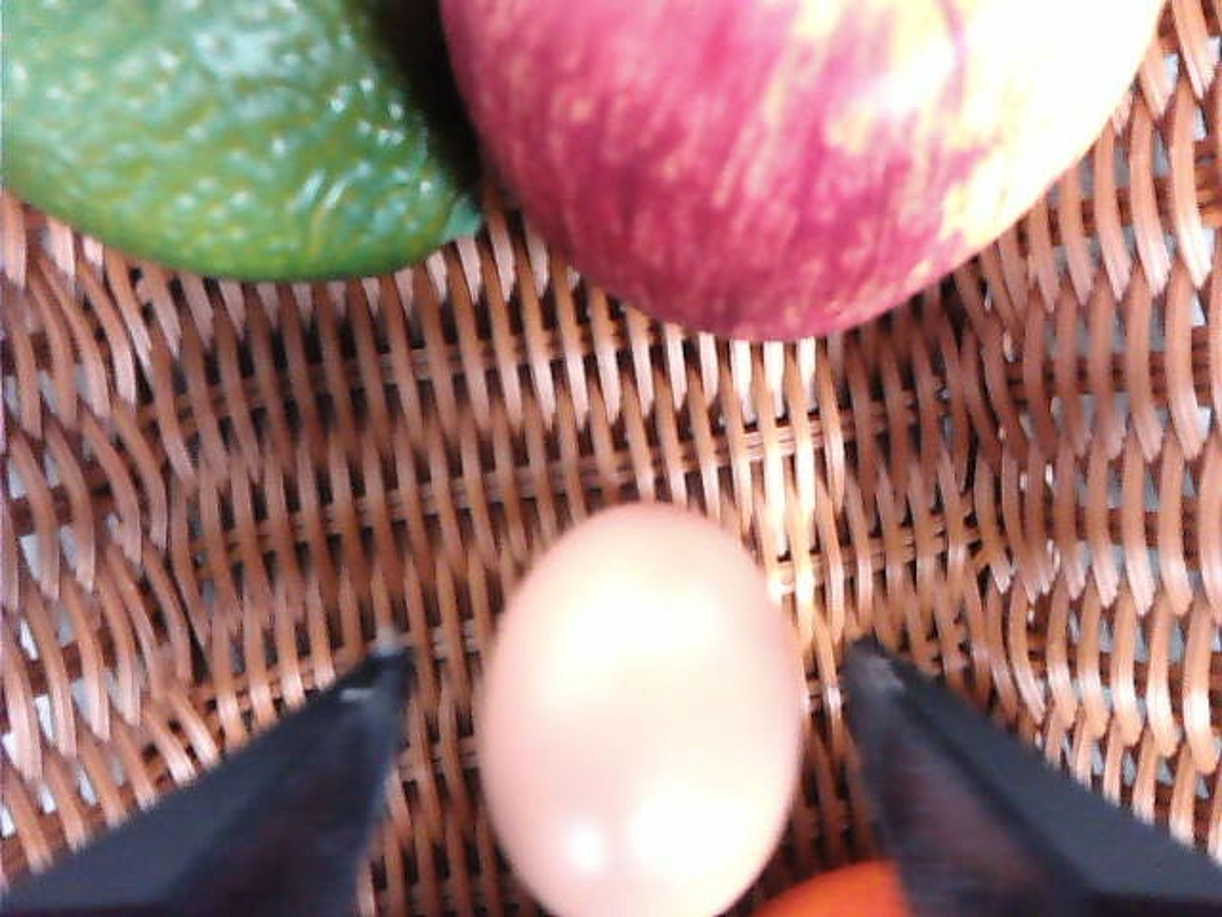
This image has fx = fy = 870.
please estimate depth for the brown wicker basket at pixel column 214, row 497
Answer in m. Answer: In camera coordinates, the brown wicker basket at pixel column 214, row 497 has a depth of 0.14 meters.
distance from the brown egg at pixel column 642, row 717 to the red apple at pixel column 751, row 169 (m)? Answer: The real-world distance between the brown egg at pixel column 642, row 717 and the red apple at pixel column 751, row 169 is approximately 0.06 meters.
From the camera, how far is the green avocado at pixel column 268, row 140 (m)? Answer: The depth of the green avocado at pixel column 268, row 140 is 0.09 meters.
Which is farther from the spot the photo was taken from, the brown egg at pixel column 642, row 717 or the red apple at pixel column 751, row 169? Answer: Out of the brown egg at pixel column 642, row 717 and the red apple at pixel column 751, row 169, the one further from the camera is the brown egg.
